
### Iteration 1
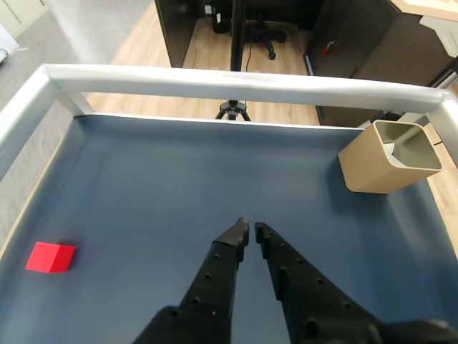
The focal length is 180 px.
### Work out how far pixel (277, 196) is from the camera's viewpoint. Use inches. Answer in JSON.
{"estimate_in": 10.1}

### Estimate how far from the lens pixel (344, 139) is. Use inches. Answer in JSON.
{"estimate_in": 11.9}

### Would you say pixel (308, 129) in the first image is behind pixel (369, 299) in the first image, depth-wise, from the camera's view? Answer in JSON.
{"estimate": true}


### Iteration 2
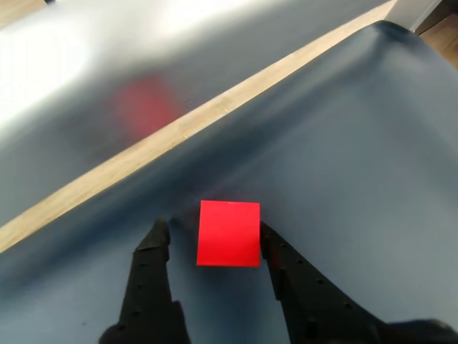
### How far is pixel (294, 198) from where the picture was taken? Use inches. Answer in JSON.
{"estimate_in": 5.4}

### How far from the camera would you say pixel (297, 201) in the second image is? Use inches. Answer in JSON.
{"estimate_in": 5.4}

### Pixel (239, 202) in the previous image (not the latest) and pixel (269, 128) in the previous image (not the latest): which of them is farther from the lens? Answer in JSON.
{"estimate": "pixel (269, 128) in the previous image (not the latest)"}

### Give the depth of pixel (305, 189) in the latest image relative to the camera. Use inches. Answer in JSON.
{"estimate_in": 5.4}

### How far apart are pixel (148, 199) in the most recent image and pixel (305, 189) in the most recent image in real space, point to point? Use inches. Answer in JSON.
{"estimate_in": 4.8}

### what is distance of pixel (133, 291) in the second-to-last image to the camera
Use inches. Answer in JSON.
{"estimate_in": 8.2}

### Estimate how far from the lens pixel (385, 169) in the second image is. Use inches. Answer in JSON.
{"estimate_in": 5.6}

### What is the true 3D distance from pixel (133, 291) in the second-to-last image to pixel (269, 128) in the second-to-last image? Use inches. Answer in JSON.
{"estimate_in": 11.9}

